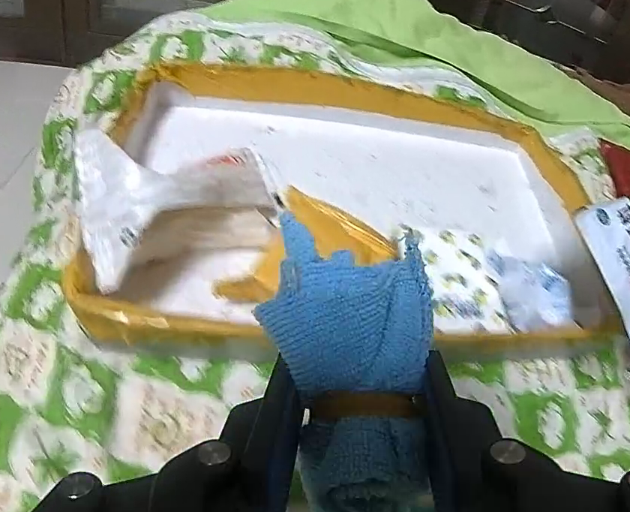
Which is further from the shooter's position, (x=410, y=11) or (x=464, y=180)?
(x=410, y=11)

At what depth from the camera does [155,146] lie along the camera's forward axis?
28.3 centimetres

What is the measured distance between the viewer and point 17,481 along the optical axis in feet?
0.505

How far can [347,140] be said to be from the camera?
32.1cm

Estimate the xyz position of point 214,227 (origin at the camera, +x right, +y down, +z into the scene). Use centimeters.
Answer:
(-5.2, -1.5, 23.5)

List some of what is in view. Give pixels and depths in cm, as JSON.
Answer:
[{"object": "rolled blue cloth", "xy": [354, 324], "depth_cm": 10.3}, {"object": "white foam tray", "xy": [363, 159], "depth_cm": 31.3}]

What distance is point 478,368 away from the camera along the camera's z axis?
0.233 meters

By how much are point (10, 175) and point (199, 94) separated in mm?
829

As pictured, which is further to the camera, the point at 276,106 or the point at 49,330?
the point at 276,106

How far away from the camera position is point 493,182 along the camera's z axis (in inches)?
12.90

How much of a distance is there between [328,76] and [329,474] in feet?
0.882

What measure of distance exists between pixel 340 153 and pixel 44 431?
249 millimetres

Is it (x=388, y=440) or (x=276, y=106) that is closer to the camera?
(x=388, y=440)

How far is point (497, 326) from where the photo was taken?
0.226 meters

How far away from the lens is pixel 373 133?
33.1 centimetres

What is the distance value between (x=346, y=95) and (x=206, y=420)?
0.763 ft

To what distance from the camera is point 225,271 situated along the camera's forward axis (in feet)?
0.785

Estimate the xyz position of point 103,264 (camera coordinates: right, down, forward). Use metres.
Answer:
(-0.091, 0.004, 0.183)
